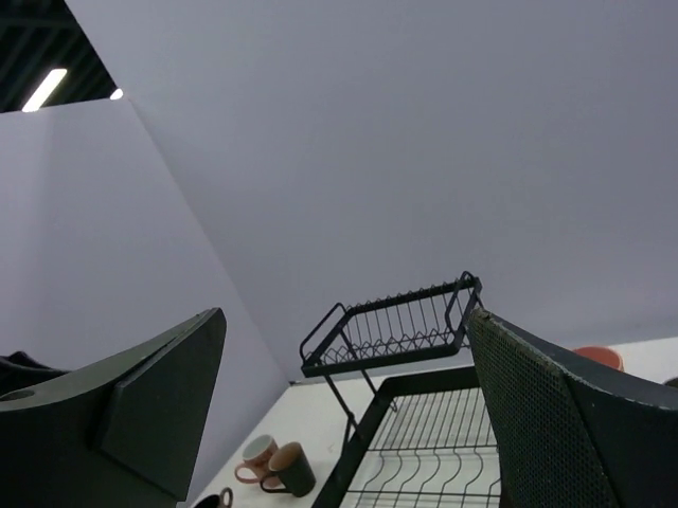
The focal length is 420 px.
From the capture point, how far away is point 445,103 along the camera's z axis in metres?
0.76

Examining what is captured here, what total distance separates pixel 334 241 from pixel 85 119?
67.1cm

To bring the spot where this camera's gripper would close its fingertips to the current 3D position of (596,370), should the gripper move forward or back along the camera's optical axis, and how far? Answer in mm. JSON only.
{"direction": "back", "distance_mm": 57}

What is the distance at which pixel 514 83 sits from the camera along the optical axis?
70.0cm

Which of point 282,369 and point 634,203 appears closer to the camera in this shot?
point 634,203

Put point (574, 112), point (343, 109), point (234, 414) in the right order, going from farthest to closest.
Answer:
point (234, 414) > point (343, 109) > point (574, 112)

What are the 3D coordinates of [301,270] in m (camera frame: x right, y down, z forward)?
(-0.117, 0.025, 1.066)

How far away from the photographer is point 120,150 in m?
1.04

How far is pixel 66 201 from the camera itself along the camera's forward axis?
0.91 m

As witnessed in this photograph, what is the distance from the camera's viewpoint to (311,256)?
1.03 metres

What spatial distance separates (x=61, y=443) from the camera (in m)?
0.07

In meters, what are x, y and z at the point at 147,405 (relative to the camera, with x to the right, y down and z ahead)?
(-0.045, 0.033, 0.093)

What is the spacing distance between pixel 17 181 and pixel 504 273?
100.9 centimetres

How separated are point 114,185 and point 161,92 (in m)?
0.26

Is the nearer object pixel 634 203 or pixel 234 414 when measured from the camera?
pixel 634 203

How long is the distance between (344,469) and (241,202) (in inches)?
26.75

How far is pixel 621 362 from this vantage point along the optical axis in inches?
21.17

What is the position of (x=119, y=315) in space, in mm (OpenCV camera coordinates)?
(-512, 124, 927)

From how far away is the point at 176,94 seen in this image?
102.5 cm

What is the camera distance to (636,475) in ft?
0.21

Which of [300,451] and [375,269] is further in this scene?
[375,269]

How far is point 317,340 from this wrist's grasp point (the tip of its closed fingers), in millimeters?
1012

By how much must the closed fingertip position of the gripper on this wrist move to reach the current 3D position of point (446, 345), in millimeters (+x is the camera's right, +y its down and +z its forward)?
(129, 91, 386)

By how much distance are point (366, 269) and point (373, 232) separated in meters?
0.10

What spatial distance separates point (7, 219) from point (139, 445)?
962 mm

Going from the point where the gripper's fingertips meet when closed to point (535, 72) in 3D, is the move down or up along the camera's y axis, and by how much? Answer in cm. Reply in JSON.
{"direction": "up", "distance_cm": 32.9}

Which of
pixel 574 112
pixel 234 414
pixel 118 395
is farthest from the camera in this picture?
pixel 234 414
